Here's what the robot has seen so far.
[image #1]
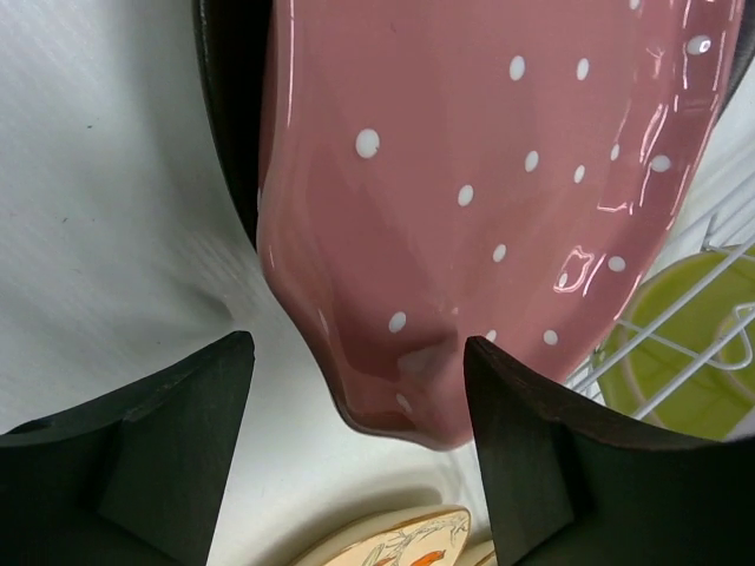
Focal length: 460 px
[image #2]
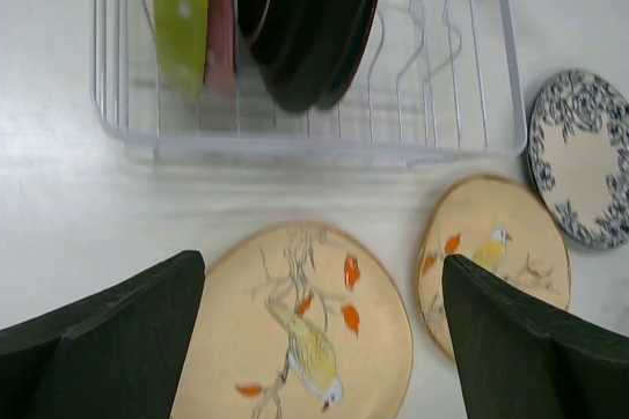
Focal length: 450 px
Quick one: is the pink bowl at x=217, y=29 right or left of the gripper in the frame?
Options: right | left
left
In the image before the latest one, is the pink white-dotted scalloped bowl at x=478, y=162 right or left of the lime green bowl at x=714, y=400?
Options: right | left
left
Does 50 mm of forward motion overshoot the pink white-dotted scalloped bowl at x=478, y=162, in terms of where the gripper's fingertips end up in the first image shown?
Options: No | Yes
Yes
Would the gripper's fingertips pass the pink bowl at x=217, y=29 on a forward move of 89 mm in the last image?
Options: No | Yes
No
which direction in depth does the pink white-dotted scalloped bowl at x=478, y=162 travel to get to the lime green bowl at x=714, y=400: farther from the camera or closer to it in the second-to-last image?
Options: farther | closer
farther
